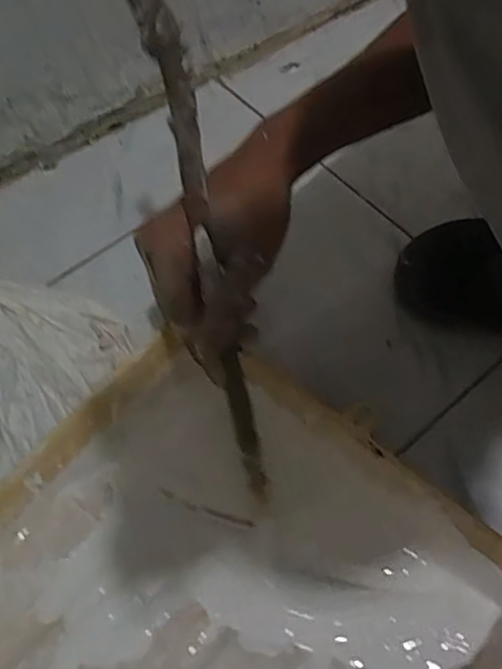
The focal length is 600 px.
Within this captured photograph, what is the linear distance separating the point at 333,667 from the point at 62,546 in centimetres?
17.9

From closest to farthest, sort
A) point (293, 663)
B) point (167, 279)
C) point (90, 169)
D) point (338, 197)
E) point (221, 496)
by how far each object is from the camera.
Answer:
point (167, 279) → point (293, 663) → point (221, 496) → point (338, 197) → point (90, 169)

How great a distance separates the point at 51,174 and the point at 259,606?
1.436 feet

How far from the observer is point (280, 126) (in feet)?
1.11

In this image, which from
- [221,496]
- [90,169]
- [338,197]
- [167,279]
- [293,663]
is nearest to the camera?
[167,279]

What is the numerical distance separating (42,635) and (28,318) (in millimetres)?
216

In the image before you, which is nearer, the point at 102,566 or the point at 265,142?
the point at 265,142

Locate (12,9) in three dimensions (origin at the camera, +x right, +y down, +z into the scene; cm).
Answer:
(-19.1, -26.3, 48.4)

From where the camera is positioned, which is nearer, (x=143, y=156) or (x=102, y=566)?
(x=102, y=566)

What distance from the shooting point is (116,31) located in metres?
0.54

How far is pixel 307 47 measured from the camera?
64.9cm

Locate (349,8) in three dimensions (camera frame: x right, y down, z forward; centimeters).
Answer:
(11.6, -38.1, 67.3)

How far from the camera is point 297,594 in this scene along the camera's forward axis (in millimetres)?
380

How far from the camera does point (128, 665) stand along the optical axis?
0.36m

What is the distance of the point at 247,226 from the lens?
32.6cm

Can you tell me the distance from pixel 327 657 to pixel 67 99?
0.51 m

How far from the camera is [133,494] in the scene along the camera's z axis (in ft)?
1.34

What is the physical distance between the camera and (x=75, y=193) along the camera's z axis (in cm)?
58.4

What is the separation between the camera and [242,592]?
1.240 ft

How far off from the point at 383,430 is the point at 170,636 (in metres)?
0.19

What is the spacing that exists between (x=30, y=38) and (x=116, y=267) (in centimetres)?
20.5

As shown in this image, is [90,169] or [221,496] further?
[90,169]

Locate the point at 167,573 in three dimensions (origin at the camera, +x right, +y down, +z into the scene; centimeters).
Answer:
(-5.0, 14.6, 38.4)
